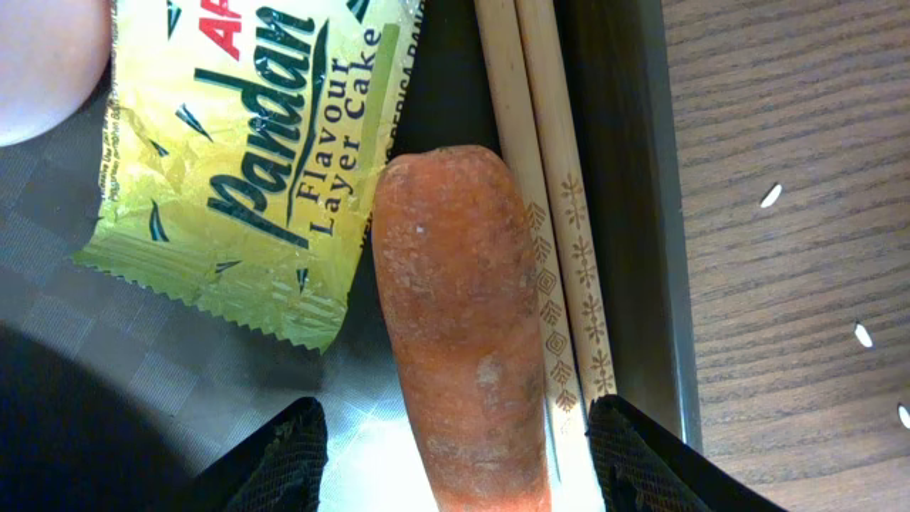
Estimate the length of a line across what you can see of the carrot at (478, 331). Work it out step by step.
Physical size ≈ 2.5 cm
Opposite edges: (393, 345), (536, 323)
Apparent size = √((536 - 393)² + (345 - 323)²) = 145 px
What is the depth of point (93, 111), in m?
0.091
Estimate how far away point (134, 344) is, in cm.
10.0
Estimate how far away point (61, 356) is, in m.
0.100
